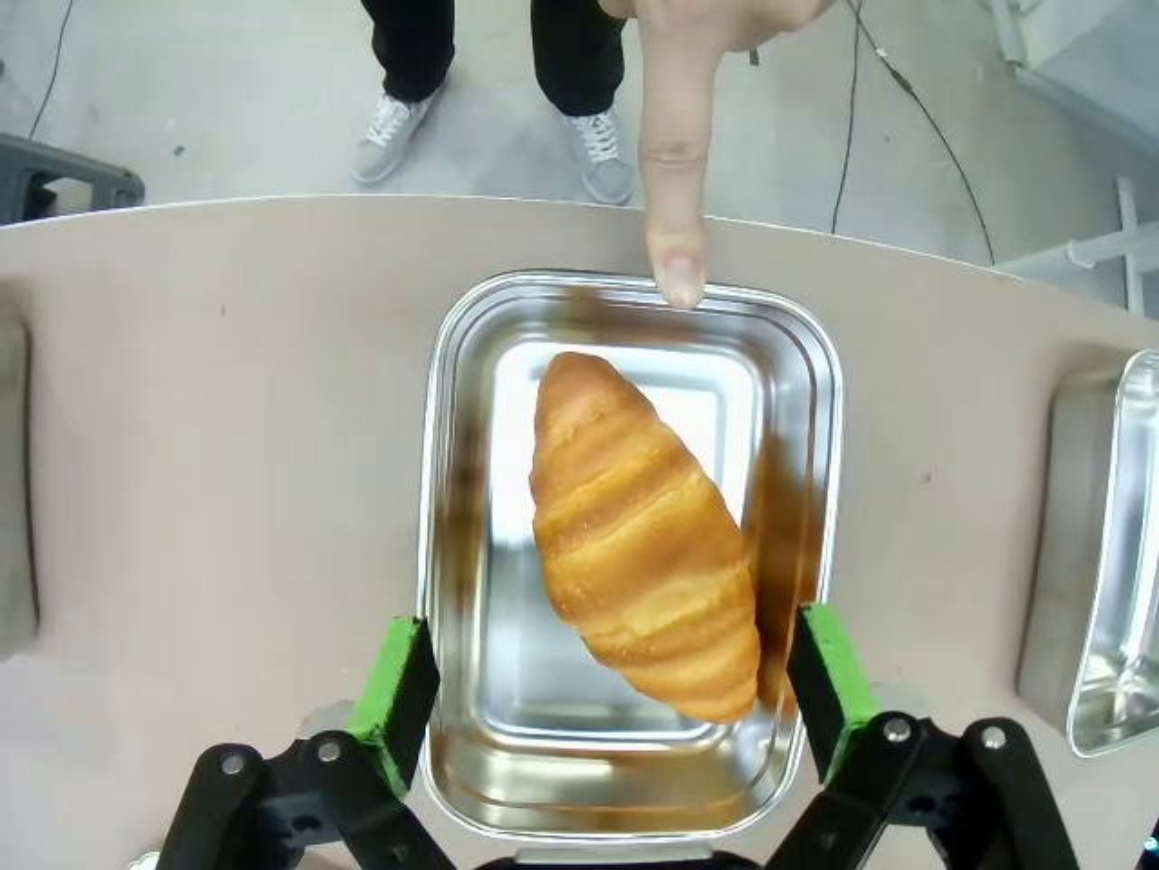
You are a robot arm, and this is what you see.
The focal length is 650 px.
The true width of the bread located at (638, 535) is 6.5 centimeters.
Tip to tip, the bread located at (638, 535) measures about 11.9 centimeters.
